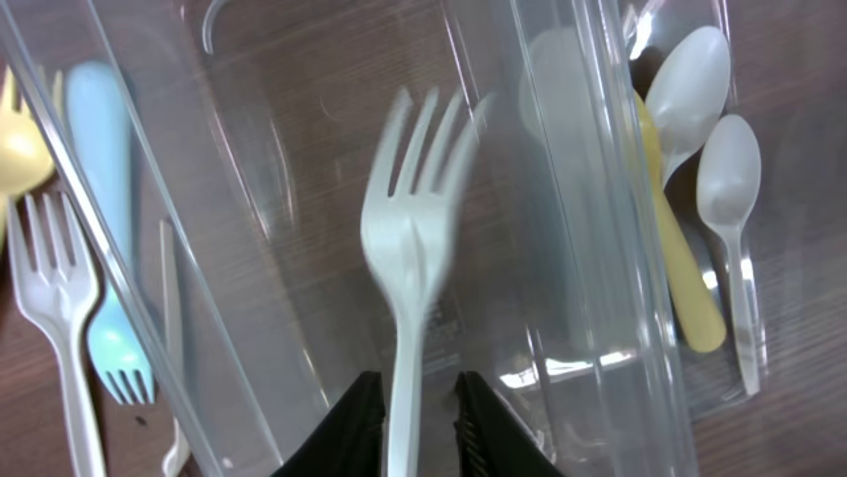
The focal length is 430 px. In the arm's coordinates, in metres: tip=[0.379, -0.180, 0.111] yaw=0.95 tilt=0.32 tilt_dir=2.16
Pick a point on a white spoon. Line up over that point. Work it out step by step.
White spoon: pixel (690, 90)
Going straight down, the gripper lands at: (393, 268)
Gap right in the image ≈ 0.140 m
Gap up in the image ≈ 0.088 m
Image right, in the arm's axes = (cos(yaw), sin(yaw)) = (cos(0.95), sin(0.95)) = (0.582, 0.813)
Image up, in the arm's axes = (-sin(yaw), cos(yaw)) = (-0.813, 0.582)
Move = gap right * image right + gap up * image up = 0.140 * (0.582, 0.813) + 0.088 * (-0.813, 0.582) = (0.010, 0.165) m
Goal = tip + move = (0.379, -0.180) + (0.010, 0.165) = (0.389, -0.015) m
Distance to move = sqrt(0.010^2 + 0.165^2) = 0.165 m
Lined up before the move (within 0.02 m)? 0.165 >= 0.02, so no
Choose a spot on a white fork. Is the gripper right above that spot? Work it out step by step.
White fork: pixel (410, 217)
Going straight down, the gripper lands at: (393, 268)
Gap right in the image ≈ 0.008 m
Gap up in the image ≈ 0.025 m
Image right, in the arm's axes = (cos(yaw), sin(yaw)) = (cos(0.95), sin(0.95)) = (0.582, 0.813)
Image up, in the arm's axes = (-sin(yaw), cos(yaw)) = (-0.813, 0.582)
Move = gap right * image right + gap up * image up = 0.008 * (0.582, 0.813) + 0.025 * (-0.813, 0.582) = (-0.016, 0.021) m
Goal = tip + move = (0.379, -0.180) + (-0.016, 0.021) = (0.363, -0.159) m
Distance to move = sqrt((-0.016)^2 + 0.021^2) = 0.026 m
Lined up (within 0.02 m)? 0.026 >= 0.02, so no
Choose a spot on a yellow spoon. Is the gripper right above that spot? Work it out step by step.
Yellow spoon: pixel (698, 316)
Going straight down, the gripper lands at: (393, 268)
Gap right in the image ≈ 0.163 m
Gap up in the image ≈ -0.027 m
Image right, in the arm's axes = (cos(yaw), sin(yaw)) = (cos(0.95), sin(0.95)) = (0.582, 0.813)
Image up, in the arm's axes = (-sin(yaw), cos(yaw)) = (-0.813, 0.582)
Move = gap right * image right + gap up * image up = 0.163 * (0.582, 0.813) + (-0.027) * (-0.813, 0.582) = (0.117, 0.117) m
Goal = tip + move = (0.379, -0.180) + (0.117, 0.117) = (0.496, -0.063) m
Distance to move = sqrt(0.117^2 + 0.117^2) = 0.165 m
Lined up (within 0.02 m)? 0.165 >= 0.02, so no
